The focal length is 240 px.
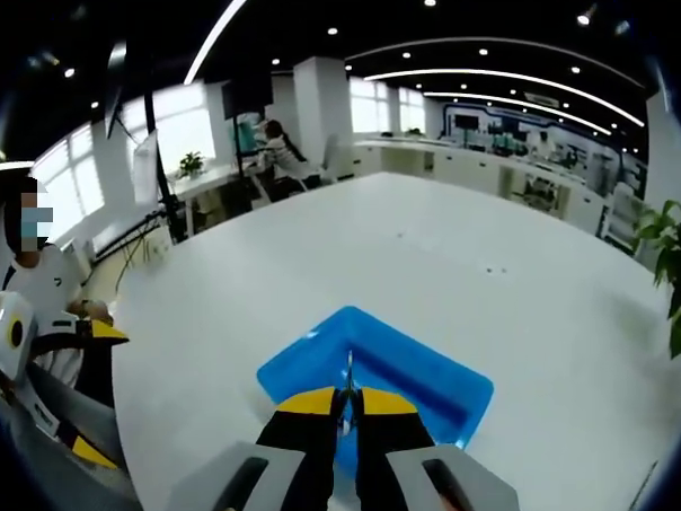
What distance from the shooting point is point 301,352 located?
20.9cm

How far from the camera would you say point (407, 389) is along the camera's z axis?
0.648ft

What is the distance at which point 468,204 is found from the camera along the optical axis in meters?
0.66

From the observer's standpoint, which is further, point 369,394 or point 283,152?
point 283,152

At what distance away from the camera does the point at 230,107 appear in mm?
1486

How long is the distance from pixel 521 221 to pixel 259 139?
69.68 inches

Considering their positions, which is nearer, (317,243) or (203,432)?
(203,432)

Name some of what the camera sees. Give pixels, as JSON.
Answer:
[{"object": "tweezers", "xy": [348, 377]}]

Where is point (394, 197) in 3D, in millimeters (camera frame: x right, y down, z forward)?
(167, -183, 726)

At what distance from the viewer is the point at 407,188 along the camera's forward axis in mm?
818

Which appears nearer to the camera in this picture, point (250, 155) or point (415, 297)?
point (415, 297)

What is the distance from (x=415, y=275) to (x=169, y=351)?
39.2 cm

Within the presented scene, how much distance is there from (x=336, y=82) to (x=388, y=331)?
4.50 meters

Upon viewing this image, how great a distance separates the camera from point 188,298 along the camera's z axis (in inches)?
14.08

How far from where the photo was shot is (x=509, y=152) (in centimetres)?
372.6

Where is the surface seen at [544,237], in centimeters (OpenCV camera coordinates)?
(53.3, -6.1, 45.9)

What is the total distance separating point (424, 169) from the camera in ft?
12.06

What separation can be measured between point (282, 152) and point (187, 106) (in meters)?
2.83
